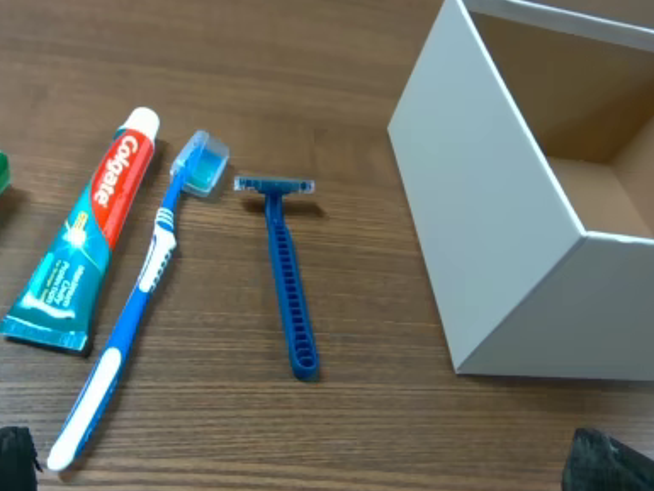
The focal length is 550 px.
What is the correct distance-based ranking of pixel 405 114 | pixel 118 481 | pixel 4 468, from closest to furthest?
pixel 4 468 → pixel 118 481 → pixel 405 114

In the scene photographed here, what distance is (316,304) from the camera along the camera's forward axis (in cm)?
27.0

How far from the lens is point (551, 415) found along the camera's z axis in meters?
0.266

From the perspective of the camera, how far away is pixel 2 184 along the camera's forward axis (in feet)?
0.826

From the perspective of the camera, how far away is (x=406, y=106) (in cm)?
34.4

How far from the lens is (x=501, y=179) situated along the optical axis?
0.241 meters

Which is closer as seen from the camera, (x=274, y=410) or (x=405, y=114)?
(x=274, y=410)

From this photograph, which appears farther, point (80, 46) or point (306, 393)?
point (80, 46)

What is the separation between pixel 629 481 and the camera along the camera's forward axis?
7.8 centimetres

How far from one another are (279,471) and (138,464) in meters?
0.054

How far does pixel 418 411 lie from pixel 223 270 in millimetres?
113

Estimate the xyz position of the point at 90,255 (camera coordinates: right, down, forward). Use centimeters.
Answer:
(-10.3, 0.4, 23.6)

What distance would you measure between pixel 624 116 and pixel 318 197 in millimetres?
232

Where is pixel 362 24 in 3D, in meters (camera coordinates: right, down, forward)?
(0.030, -0.188, 0.474)

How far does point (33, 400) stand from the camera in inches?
8.01

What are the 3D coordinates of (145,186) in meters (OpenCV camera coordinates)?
(-0.096, -0.031, 0.288)

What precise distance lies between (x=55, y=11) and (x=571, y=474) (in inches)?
16.19

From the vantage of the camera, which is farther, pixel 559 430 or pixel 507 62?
pixel 507 62

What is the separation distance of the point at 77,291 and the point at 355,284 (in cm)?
13.3

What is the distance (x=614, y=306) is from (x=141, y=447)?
199 millimetres

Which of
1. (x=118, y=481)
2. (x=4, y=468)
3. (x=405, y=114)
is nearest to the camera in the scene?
(x=4, y=468)

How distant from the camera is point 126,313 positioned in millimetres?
227

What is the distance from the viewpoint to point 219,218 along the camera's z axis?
11.37 inches
